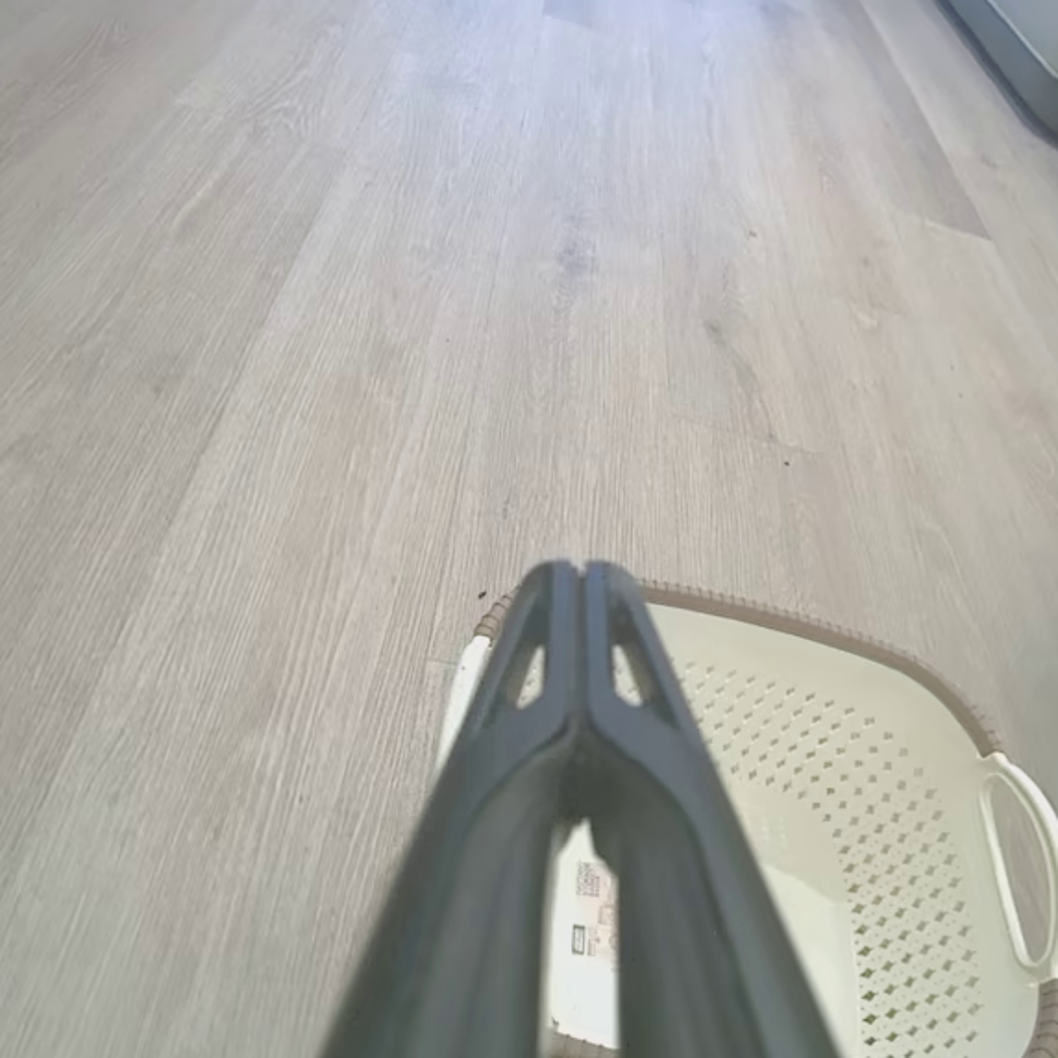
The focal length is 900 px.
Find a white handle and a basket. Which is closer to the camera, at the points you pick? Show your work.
White handle: at (1049, 962), depth ≈ 41.3 cm
Basket: at (870, 772), depth ≈ 55.7 cm
Comparison: 41.3 < 55.7
Answer: white handle
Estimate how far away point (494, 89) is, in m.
1.239
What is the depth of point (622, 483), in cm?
78.6
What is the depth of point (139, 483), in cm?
63.8
